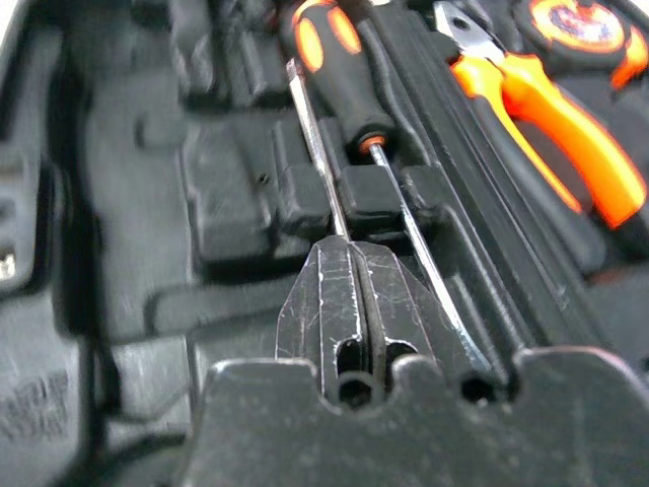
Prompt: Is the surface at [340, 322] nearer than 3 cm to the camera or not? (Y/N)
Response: N

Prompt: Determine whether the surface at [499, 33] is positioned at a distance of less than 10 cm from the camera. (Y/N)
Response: N

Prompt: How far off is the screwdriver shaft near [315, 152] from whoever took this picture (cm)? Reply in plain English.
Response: Its depth is about 12.3 cm.

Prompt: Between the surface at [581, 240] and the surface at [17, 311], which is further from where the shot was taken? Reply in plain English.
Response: My answer is the surface at [581, 240].

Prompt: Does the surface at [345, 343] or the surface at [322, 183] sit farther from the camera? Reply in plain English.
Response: Farther: the surface at [322, 183]

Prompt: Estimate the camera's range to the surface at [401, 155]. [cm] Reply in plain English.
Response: It's about 13.3 cm away.

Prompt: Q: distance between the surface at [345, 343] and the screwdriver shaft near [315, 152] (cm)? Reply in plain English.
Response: About 7.5 cm, straight-line.

